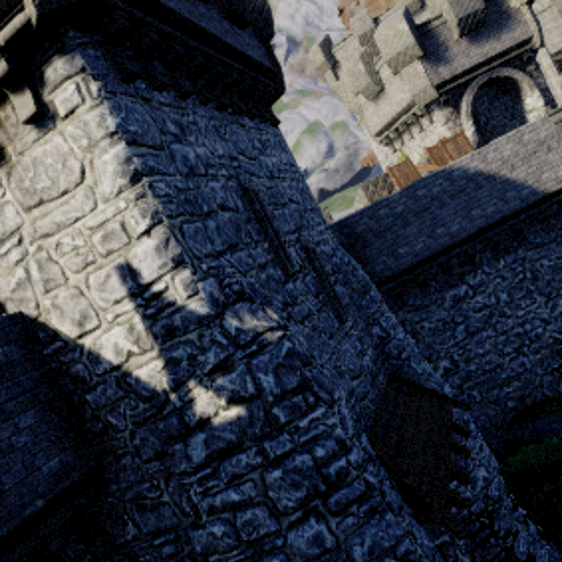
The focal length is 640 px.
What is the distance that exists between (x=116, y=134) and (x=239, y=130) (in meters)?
5.49

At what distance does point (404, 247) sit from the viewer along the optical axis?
78.5 ft

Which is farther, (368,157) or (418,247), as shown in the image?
(368,157)

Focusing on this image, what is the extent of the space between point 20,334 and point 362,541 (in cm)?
553

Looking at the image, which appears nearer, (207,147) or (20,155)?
(20,155)

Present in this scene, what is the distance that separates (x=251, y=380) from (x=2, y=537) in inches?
144

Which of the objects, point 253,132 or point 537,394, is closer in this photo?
point 253,132

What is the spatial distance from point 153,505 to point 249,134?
8.42 m

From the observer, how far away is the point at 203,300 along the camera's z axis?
8.47 metres

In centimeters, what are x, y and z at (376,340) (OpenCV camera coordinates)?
(224, 153, 1622)

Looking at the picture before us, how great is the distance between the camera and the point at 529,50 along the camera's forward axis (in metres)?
30.7

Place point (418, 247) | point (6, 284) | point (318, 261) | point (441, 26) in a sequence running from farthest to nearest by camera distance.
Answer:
1. point (441, 26)
2. point (418, 247)
3. point (318, 261)
4. point (6, 284)

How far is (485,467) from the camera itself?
16.2 meters

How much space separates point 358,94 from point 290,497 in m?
28.6

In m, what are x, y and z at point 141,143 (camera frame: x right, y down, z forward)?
(-1.90, -1.82, 8.68)

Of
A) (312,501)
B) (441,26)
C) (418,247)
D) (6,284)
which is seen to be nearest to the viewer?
(312,501)

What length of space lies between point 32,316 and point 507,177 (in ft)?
65.7

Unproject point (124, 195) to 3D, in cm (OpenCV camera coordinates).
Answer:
(-210, -112, 843)

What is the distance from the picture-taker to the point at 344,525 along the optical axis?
27.0ft

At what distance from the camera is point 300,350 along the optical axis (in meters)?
8.84

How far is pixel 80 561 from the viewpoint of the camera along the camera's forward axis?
837 cm

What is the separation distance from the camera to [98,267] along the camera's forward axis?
866cm

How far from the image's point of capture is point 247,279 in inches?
365
